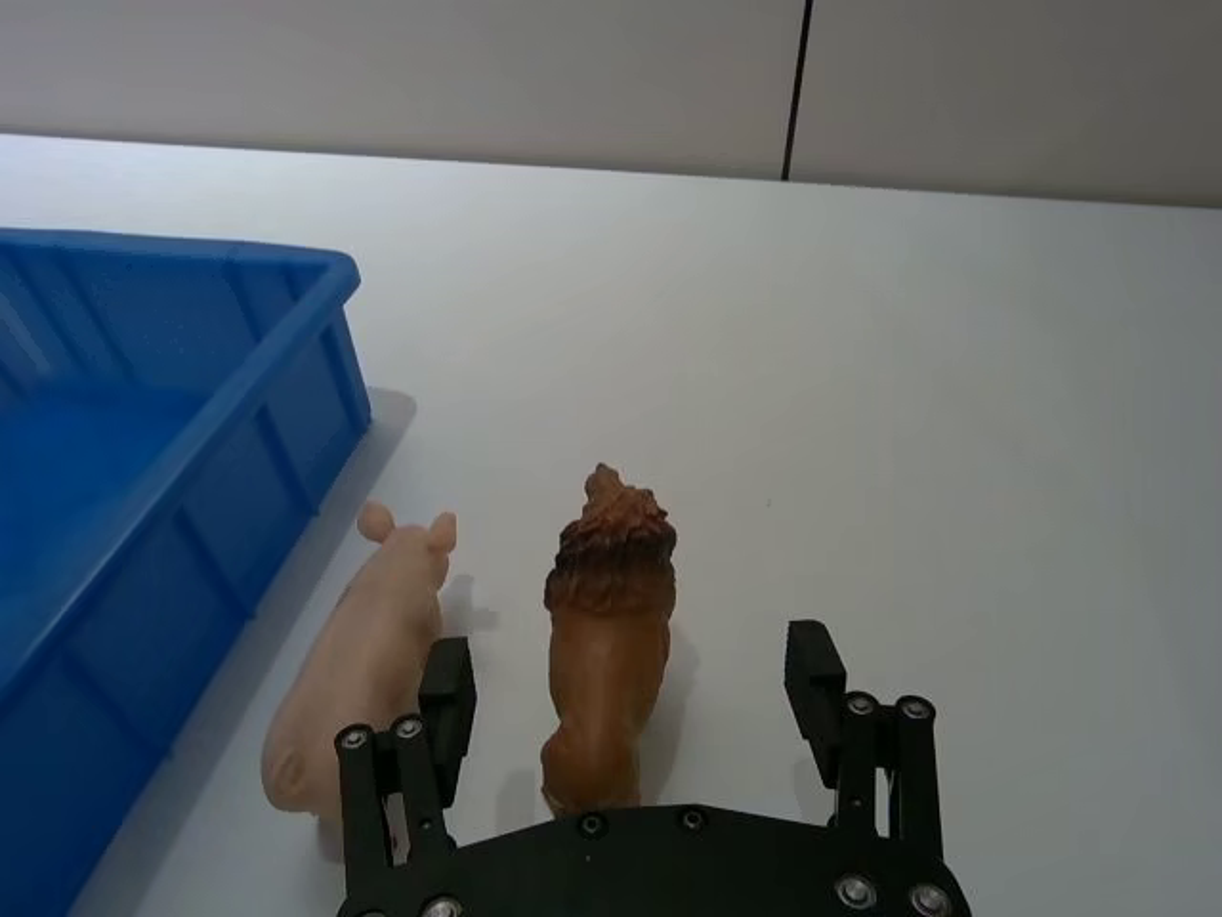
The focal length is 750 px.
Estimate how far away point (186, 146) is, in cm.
54.2
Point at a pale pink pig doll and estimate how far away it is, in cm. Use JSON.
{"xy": [363, 669], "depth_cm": 17.9}
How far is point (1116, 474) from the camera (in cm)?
29.3
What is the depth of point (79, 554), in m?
0.18
